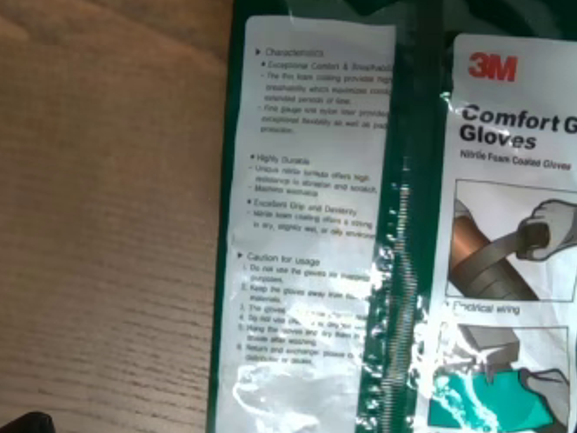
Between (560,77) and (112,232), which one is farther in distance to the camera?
(112,232)

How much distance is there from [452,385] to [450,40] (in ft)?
0.37

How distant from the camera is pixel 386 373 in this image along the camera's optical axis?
0.621 feet

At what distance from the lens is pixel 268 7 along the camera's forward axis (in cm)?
19.1

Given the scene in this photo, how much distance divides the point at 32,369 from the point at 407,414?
5.46 inches

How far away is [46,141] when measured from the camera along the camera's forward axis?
0.672 ft

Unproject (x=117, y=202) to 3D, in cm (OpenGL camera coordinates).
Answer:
(-6.1, 0.5, -20.5)

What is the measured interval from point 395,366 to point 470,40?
0.11 meters

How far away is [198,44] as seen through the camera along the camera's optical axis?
20.1cm

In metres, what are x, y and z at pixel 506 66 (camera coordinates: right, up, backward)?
(0.070, 0.048, -0.181)

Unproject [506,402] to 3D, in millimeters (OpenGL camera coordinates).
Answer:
(75, -64, -187)

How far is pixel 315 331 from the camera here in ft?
0.63

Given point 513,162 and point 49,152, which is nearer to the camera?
point 513,162

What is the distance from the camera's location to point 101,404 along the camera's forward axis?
0.688 feet

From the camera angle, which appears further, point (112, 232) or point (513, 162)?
point (112, 232)

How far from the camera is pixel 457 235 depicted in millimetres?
183

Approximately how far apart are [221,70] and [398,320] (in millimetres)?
106

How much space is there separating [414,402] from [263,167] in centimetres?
9.5

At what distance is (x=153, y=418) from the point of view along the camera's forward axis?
20.9 cm

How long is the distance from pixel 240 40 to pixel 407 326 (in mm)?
111

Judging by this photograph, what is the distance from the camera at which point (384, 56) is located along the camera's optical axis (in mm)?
183
